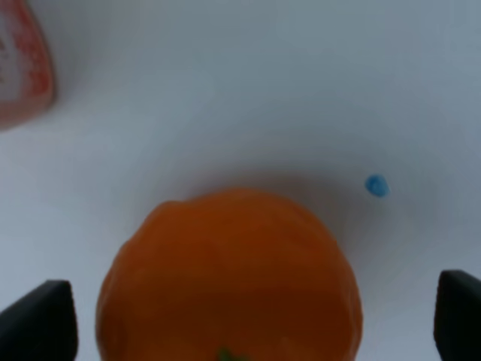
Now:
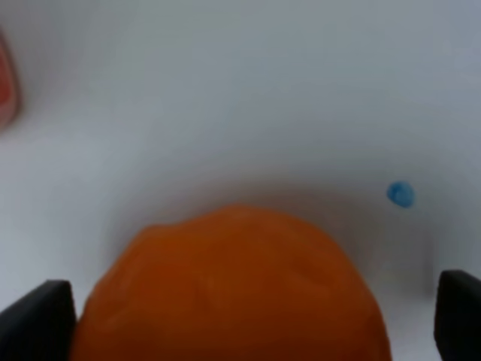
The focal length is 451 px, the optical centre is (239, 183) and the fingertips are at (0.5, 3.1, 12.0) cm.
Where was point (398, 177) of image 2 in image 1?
[375, 171]
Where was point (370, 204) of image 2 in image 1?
[351, 192]
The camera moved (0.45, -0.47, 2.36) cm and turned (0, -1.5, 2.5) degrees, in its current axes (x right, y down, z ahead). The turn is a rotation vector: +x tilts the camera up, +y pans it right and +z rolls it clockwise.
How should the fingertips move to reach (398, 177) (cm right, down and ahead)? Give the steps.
In image 1: (375, 171)
Lens distortion: small
With the camera's turn undone = (375, 171) rotated by (0, 1.5, -2.5) degrees = (387, 165)
Parallax in y = 165 − 177 = -12 px
Pixels from centre = 165 − 183 = -18 px
Depth = (focal length × move down − pixels from centre × move ahead) ÷ parallax = (451 × (-0.47) − (-18) × 2.36) ÷ (-12) = (-211.97 − (-42.48)) ÷ (-12) = -169.49 ÷ (-12) = 14.1 cm
Right of the camera = (x − centre x) × depth ÷ focal length = (398 − 239) × 14.1 ÷ 451 = 5.0 cm
Down from the camera = (y − centre y) × depth ÷ focal length = (177 − 183) × 14.1 ÷ 451 = -0.2 cm
From the fingertips = (right, down, depth) − fingertips = (5.0, -0.2, 14.1) − (0.5, 3.1, 12.0) = (4.5, -3.3, 2.1) cm
Between the fingers? no
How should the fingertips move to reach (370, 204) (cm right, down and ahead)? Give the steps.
In image 1: (351, 192)
Lens distortion: small
With the camera's turn undone = (351, 192) rotated by (0, 1.5, -2.5) degrees = (364, 187)
Parallax in y = 187 − 204 = -17 px
Pixels from centre = 187 − 183 = 4 px
Depth = (focal length × move down − pixels from centre × move ahead) ÷ parallax = (451 × (-0.47) − 4 × 2.36) ÷ (-17) = (-211.97 − 9.44) ÷ (-17) = -221.41 ÷ (-17) = 13.0 cm
Right of the camera = (x − centre x) × depth ÷ focal length = (370 − 239) × 13.0 ÷ 451 = 3.8 cm
Down from the camera = (y − centre y) × depth ÷ focal length = (204 − 183) × 13.0 ÷ 451 = 0.6 cm
From the fingertips = (right, down, depth) − fingertips = (3.8, 0.6, 13.0) − (0.5, 3.1, 12.0) = (3.3, -2.5, 1.0) cm
Between the fingers? no
